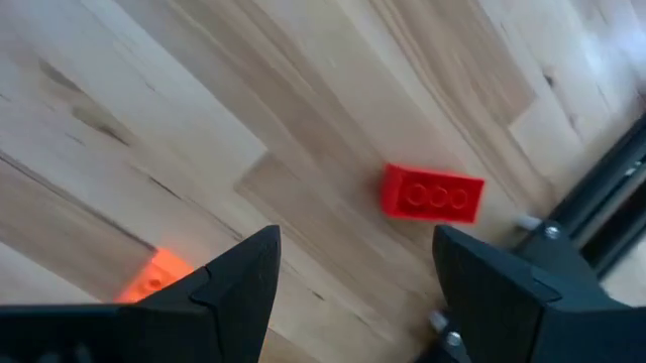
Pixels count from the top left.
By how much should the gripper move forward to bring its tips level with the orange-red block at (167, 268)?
about 0.069 meters
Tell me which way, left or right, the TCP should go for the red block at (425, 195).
right
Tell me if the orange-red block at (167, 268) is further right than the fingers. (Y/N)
N
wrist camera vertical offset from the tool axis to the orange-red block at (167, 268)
down: 0.062 meters
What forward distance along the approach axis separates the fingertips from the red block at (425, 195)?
about 0.098 meters
